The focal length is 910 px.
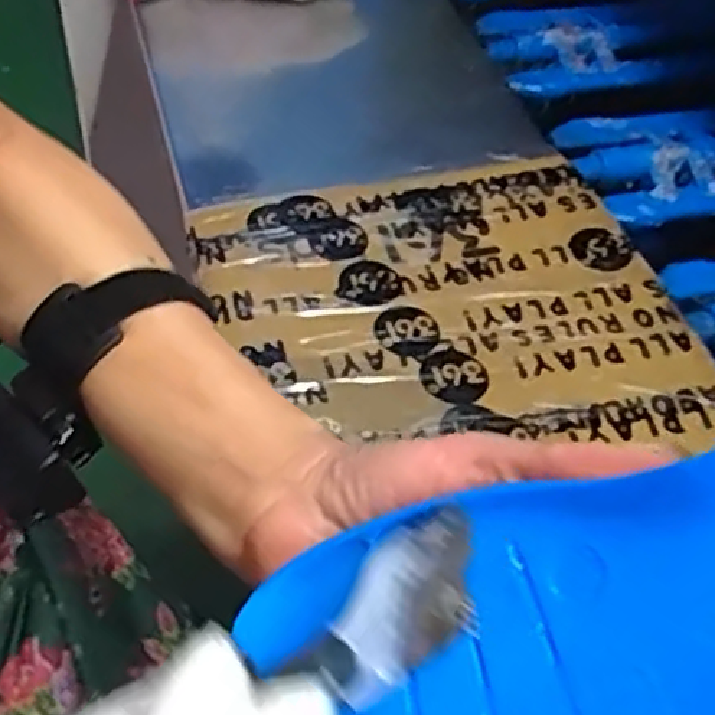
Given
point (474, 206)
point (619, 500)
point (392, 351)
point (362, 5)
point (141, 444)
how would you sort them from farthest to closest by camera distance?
point (362, 5) > point (474, 206) > point (392, 351) > point (141, 444) > point (619, 500)

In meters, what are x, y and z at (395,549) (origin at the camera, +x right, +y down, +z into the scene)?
(0.009, 0.050, 0.249)

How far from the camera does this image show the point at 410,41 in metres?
0.664

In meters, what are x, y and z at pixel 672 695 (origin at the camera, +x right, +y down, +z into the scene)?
(0.073, 0.079, 0.233)

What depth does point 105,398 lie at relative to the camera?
334 millimetres

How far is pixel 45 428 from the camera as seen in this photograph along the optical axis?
34.6 centimetres

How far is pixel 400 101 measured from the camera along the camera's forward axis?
626 mm

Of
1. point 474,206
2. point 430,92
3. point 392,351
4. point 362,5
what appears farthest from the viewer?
point 362,5

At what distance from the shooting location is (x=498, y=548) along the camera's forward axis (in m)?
0.263

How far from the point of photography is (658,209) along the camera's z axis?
24.45 inches

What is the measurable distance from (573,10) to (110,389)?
55.6 centimetres

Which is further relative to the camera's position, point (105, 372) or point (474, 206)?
point (474, 206)

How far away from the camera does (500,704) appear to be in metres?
0.249

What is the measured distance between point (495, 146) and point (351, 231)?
12.8cm

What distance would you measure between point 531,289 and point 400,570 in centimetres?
29.5

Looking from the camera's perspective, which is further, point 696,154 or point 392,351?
point 696,154

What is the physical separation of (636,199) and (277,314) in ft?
0.898

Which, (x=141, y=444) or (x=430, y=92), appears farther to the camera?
(x=430, y=92)

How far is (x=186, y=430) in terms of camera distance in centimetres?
31.6

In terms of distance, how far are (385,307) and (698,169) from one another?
0.271 meters

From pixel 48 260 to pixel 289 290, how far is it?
0.171 meters

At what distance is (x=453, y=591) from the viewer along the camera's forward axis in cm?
25.8

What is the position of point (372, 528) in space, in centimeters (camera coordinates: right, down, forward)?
(0.4, 5.0, 27.7)
